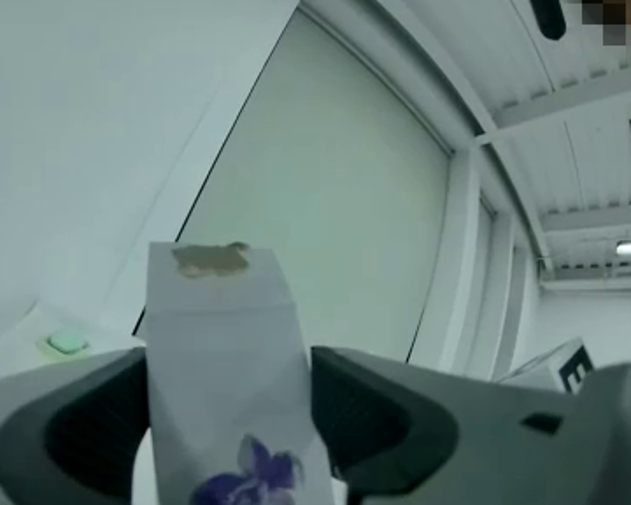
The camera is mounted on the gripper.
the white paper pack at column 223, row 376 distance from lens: 8.2 cm.
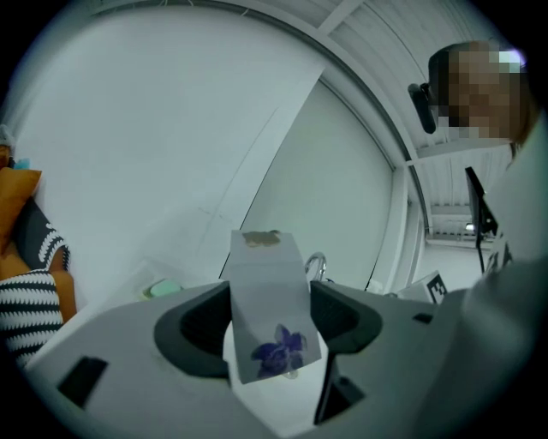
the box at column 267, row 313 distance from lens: 7.6 cm.
